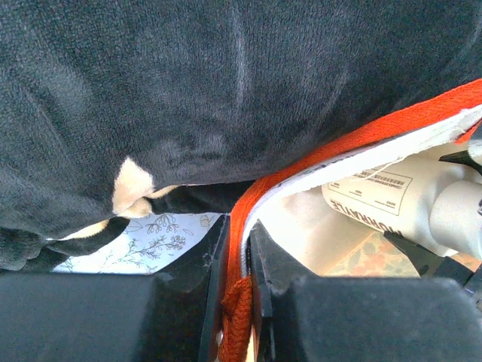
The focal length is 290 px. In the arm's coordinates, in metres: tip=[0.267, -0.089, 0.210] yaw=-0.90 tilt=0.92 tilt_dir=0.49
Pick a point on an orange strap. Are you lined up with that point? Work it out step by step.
Orange strap: pixel (235, 333)
Going straight down, the gripper lands at: (208, 209)
Gap right in the image ≈ -0.011 m, ignoring height (the point only appears right of the landing spot because of the viewpoint)
Gap up in the image ≈ -0.032 m
Image right, in the arm's axes = (cos(yaw), sin(yaw)) = (cos(-0.90), sin(-0.90)) = (0.622, -0.783)
Image up, in the arm's axes = (-sin(yaw), cos(yaw)) = (0.783, 0.622)
Move = gap right · image right + gap up · image up = -0.011 · (0.622, -0.783) + (-0.032) · (0.783, 0.622) = (-0.032, -0.011) m
Target = tip + move = (0.267, -0.089) + (-0.032, -0.011) = (0.235, -0.100) m
Length of the move = √((-0.032)² + (-0.011)²) = 0.034 m
Lined up (within 0.02 m)? 0.034 ≥ 0.02, so no
